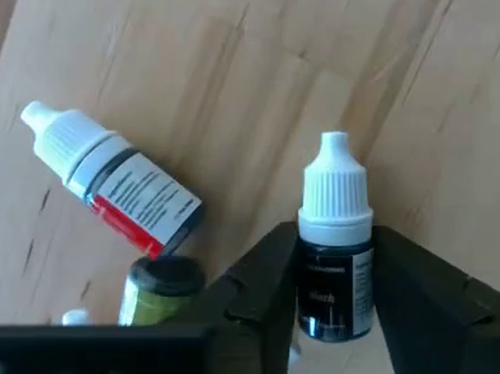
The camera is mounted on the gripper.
the white-capped bottle @ column 135, row 195 longest dimension: 4.9 centimetres.
the white-capped bottle @ column 135, row 195 - width: 1.6 centimetres.
the red label @ column 114, row 218 to the white-capped bottle @ column 135, row 195 straight line: 0.7 centimetres.
